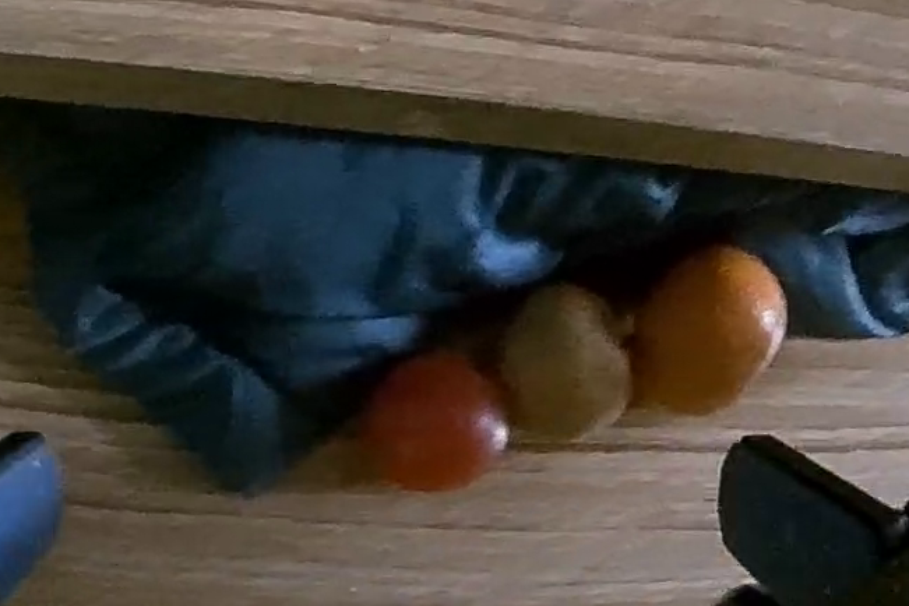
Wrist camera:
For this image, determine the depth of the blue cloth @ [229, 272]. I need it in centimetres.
~16.3 cm
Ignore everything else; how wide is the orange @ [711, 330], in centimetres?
~3.4 cm
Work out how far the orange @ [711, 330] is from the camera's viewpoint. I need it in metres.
~0.179 m
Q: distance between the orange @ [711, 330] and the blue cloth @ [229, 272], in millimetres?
~86 mm
